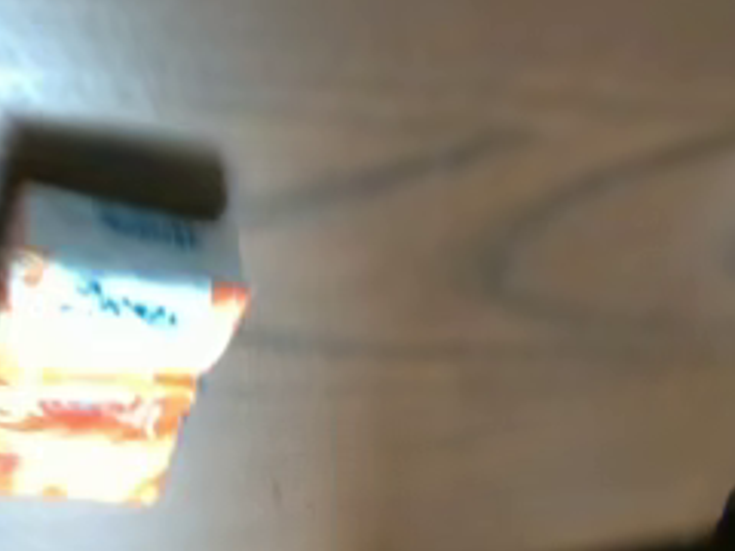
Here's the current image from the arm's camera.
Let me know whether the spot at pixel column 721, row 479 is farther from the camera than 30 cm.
yep
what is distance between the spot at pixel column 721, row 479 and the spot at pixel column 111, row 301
30.1 cm
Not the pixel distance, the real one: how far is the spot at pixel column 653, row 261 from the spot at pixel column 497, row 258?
5.7 cm
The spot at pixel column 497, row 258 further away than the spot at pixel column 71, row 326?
yep
